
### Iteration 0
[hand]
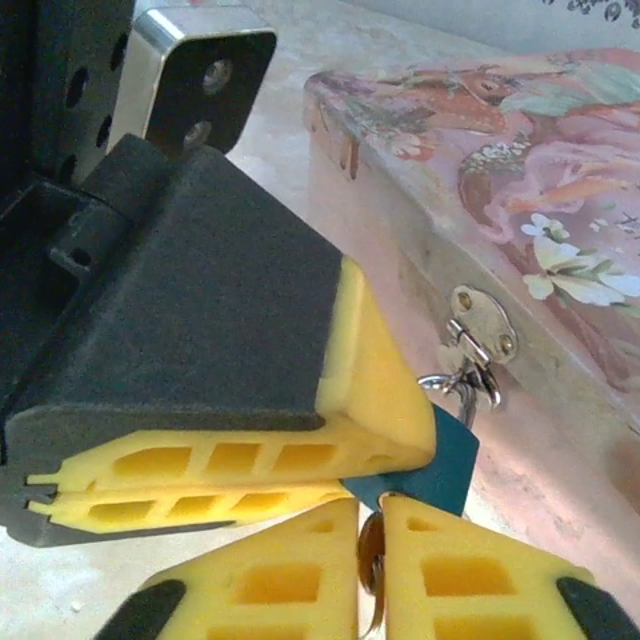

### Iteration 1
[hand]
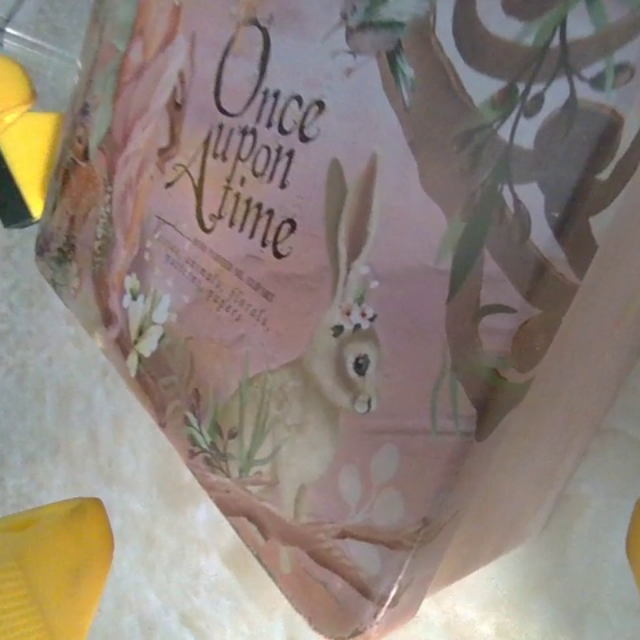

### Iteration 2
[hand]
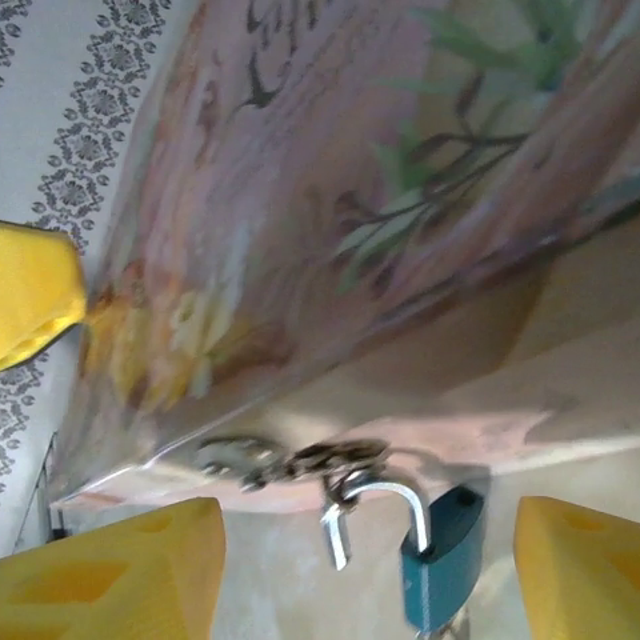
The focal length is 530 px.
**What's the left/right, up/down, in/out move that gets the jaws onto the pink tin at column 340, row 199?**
0.4 centimeters to the left, 5.8 centimeters up and 0.3 centimeters back.

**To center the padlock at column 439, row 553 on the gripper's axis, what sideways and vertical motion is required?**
1.5 centimeters to the right and 1.9 centimeters down, roughly.

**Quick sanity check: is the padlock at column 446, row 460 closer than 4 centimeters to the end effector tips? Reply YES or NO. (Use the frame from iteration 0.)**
YES

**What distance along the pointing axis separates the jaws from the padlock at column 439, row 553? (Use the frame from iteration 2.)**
Roughly 1.0 centimeters.

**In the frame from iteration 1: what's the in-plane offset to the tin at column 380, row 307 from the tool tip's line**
Move 0.2 centimeters to the right and 3.0 centimeters up.

